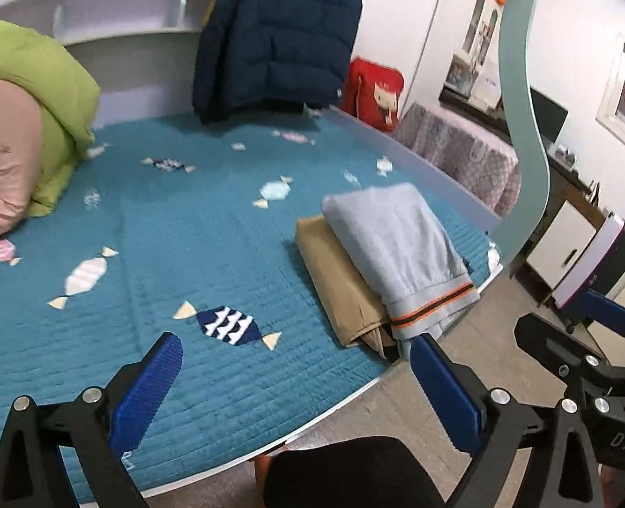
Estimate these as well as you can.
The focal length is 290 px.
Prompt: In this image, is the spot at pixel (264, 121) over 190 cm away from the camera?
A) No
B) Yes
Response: A

